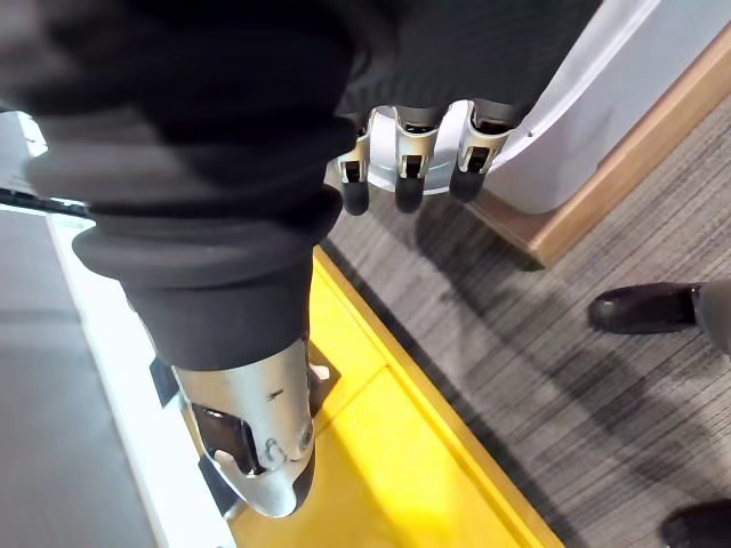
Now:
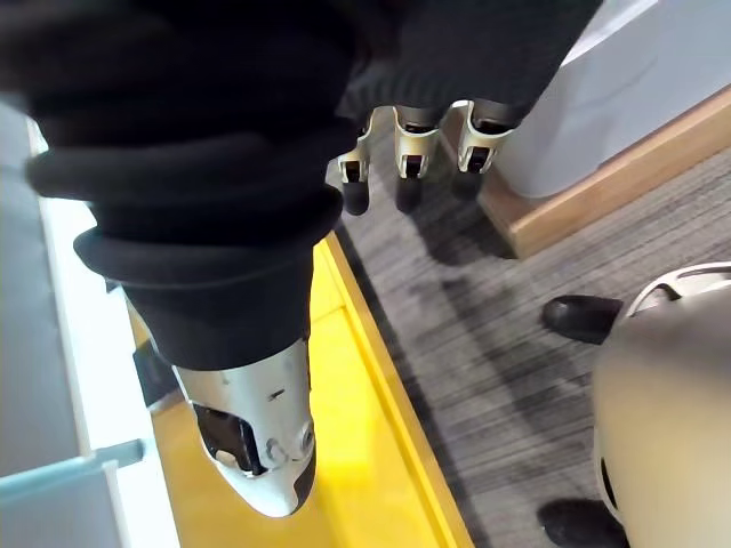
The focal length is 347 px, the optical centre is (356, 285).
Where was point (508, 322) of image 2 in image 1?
[556, 334]
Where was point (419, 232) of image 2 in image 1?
[438, 268]
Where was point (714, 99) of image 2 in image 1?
[688, 72]
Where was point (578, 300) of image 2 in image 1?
[623, 293]
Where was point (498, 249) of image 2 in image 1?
[521, 263]
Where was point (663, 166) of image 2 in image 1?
[659, 144]
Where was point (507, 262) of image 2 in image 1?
[535, 273]
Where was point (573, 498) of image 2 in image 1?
[689, 505]
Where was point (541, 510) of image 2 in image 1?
[660, 529]
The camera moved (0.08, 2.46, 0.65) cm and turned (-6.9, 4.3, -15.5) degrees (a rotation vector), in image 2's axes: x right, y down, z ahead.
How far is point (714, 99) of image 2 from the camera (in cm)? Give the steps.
In image 1: (688, 72)
Lens distortion: too large to triangulate
Depth: about 35.1 cm
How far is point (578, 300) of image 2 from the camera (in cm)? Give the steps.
In image 1: (623, 293)
Lens distortion: small
Without the rotation = (623, 293) rotated by (6.9, -4.3, 15.5) degrees = (577, 316)
Shift in y = 316 - 300 = 16 px
Pixels from centre = 316 - 285 = 31 px
Depth = (focal length * move down - pixels from centre * move ahead) / shift = (347 * 2.46 - 31 * 0.65) / 16 = (853.62 - 20.15) / 16 = 833.47 / 16 = 52.1 cm
